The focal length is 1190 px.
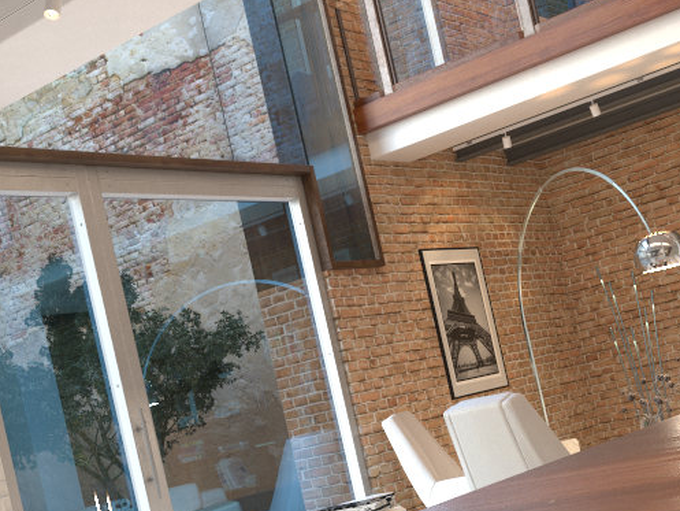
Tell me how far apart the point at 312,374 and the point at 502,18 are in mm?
2733

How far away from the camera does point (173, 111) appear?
8.33 m

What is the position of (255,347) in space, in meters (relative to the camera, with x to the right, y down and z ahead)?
(-0.54, 0.58, 7.56)

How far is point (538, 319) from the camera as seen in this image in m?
10.6

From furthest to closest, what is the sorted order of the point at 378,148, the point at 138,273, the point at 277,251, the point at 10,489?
1. the point at 378,148
2. the point at 277,251
3. the point at 138,273
4. the point at 10,489

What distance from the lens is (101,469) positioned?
6.28 m

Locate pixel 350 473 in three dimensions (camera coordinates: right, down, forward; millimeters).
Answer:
(75, 1478, 8021)

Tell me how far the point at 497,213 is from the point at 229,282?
143 inches

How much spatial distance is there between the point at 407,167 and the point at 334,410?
227cm

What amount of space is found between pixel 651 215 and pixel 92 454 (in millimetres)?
6269

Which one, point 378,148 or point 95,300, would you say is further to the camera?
point 378,148

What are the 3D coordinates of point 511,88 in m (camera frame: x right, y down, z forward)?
(1.16, -1.12, 8.39)

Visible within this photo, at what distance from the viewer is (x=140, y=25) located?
525 centimetres

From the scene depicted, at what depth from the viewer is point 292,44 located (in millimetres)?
8568

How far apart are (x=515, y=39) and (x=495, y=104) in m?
0.45

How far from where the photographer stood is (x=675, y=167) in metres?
10.7

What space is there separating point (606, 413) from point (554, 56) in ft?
13.6

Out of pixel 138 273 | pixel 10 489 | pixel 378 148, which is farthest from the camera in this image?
pixel 378 148

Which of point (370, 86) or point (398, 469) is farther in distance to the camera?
point (370, 86)

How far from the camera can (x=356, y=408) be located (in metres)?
8.11

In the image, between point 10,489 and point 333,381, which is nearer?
point 10,489

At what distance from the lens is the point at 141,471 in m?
6.42

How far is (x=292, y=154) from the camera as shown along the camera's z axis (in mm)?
8419
